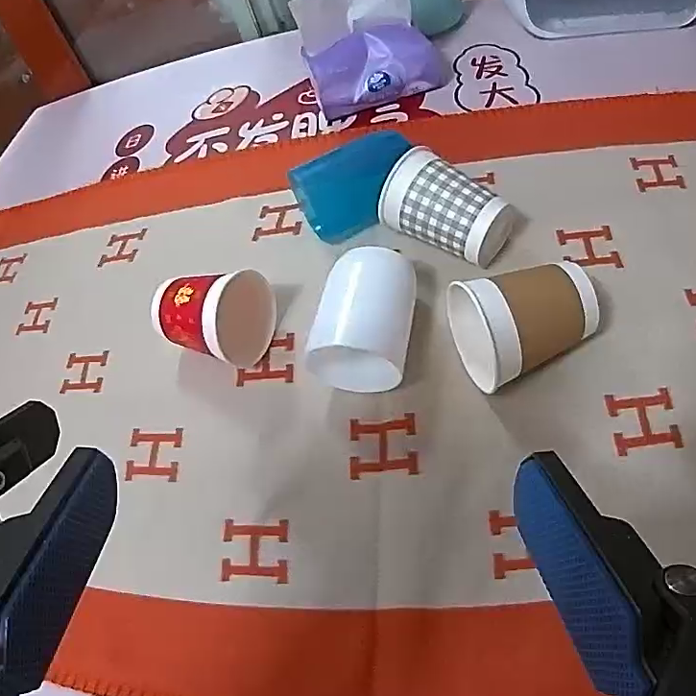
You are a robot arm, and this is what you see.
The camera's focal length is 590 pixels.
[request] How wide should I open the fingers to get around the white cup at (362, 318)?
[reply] 6.6 cm
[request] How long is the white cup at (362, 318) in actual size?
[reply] It comes to about 10.5 cm.
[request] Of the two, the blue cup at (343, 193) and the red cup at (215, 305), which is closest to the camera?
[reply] The red cup is closer to the camera.
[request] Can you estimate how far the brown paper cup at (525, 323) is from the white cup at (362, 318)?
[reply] Close to 10.6 cm.
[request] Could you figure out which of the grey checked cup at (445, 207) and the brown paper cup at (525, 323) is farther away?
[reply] Farther: the grey checked cup
